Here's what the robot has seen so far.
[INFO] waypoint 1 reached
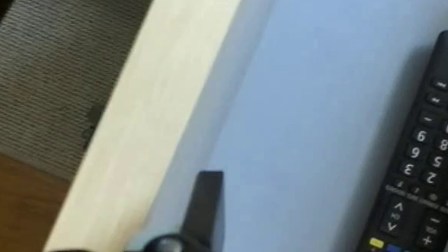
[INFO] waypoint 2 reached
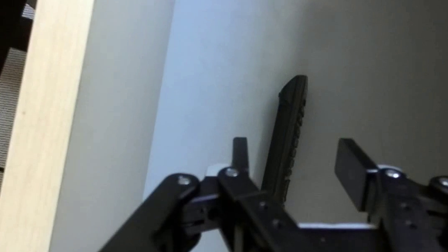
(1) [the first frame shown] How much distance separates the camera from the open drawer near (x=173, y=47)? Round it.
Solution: It's 17 cm away.
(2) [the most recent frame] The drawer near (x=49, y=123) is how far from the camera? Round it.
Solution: Depth: 15 cm.
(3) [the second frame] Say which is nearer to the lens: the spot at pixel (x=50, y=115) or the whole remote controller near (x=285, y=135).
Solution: That's the spot at pixel (x=50, y=115).
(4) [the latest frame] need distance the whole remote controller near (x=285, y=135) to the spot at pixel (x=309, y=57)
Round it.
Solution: approx 10 cm
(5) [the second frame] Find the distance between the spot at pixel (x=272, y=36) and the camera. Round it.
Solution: 34 cm, roughly.
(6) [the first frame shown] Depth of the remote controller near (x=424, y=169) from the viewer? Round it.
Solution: Maybe 32 cm.
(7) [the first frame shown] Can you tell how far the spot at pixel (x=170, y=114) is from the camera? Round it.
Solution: That's 17 cm.
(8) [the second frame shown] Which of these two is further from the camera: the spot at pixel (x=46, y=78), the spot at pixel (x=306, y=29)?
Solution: The spot at pixel (x=306, y=29) lies farther out.
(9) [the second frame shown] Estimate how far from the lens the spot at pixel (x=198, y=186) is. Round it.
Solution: It's roughly 12 cm from the lens.
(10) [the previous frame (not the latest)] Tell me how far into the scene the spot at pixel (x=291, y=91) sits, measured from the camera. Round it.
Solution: Its depth is about 35 cm.
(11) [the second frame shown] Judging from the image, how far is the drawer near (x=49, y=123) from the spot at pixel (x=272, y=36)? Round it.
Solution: It comes to 26 cm.
